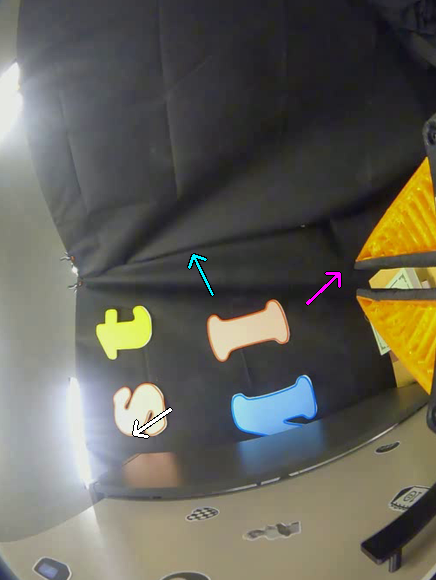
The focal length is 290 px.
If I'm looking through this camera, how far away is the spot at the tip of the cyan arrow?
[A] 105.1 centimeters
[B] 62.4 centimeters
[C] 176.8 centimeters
A
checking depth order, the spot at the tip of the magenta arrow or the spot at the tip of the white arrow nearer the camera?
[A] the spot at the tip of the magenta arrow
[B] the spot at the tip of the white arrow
B
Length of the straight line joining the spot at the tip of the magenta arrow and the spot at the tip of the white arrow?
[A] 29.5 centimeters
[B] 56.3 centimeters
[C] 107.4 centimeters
C
